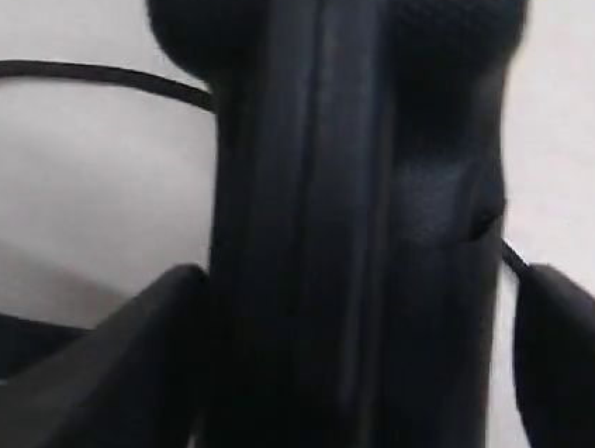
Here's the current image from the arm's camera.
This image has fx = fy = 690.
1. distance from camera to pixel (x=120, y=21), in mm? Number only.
270
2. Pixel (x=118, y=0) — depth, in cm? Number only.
26.9
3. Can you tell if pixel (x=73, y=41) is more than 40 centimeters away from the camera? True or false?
False.
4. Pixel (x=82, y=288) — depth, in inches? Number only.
10.5
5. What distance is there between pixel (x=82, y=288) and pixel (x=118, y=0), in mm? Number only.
110
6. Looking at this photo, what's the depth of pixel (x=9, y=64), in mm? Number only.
260
